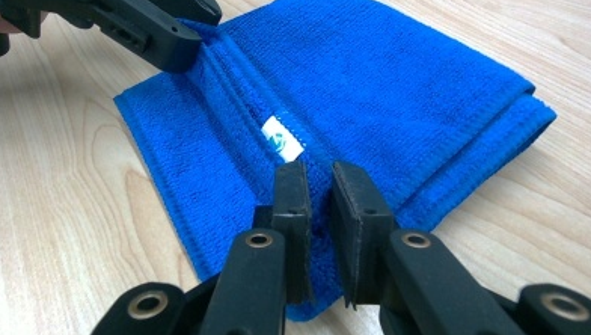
**Question:** Depth comparison between the label at 282,141 and pixel 169,21: which is farther?
A: pixel 169,21 B: the label at 282,141
**Answer:** A

**Question:** Straight-line distance, pixel 225,129 to the cloth at 376,70?
A: 0.04 m B: 0.08 m
**Answer:** B

**Question:** Which of pixel 238,151 and the cloth at 376,70 is at the front, depth-wise?
A: pixel 238,151 B: the cloth at 376,70
**Answer:** A

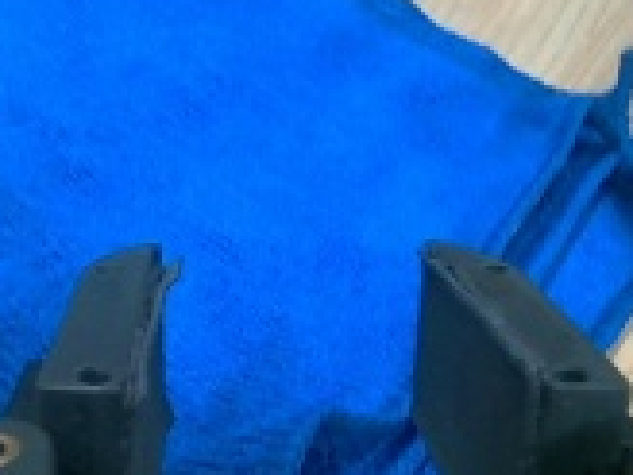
**Question:** Depth comparison between the cloth at 160,133 and pixel 268,465: which is farther?
A: the cloth at 160,133 B: pixel 268,465
**Answer:** A

**Question:** Straight-line distance, the cloth at 160,133 to pixel 449,202?
A: 0.13 m B: 0.06 m C: 0.03 m D: 0.25 m
**Answer:** B

**Question:** Which of pixel 503,380 and pixel 44,202 is at the front, depth-wise?
A: pixel 503,380 B: pixel 44,202
**Answer:** A

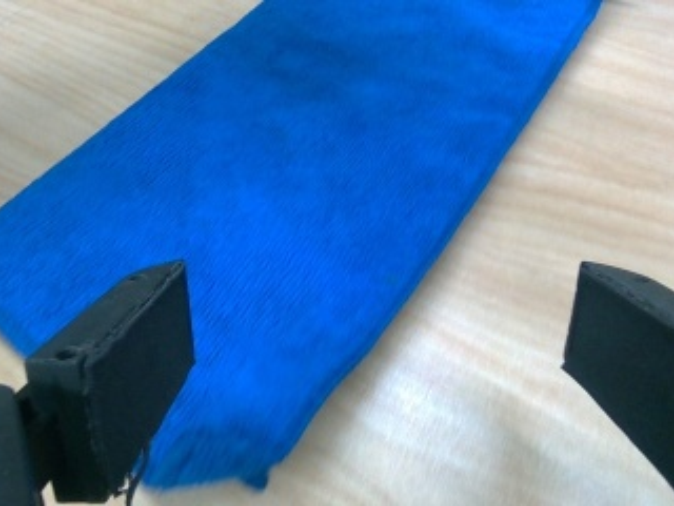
**Question:** Depth comparison between pixel 597,195 and pixel 247,79: which is farther?
A: pixel 247,79 B: pixel 597,195
**Answer:** A

**Question:** Straight-line distance, pixel 630,287 to the cloth at 293,188?
A: 0.07 m B: 0.04 m C: 0.12 m
**Answer:** C

**Question:** Which of pixel 485,416 and the cloth at 293,188 is at the front, depth-wise?
A: pixel 485,416 B: the cloth at 293,188
**Answer:** A

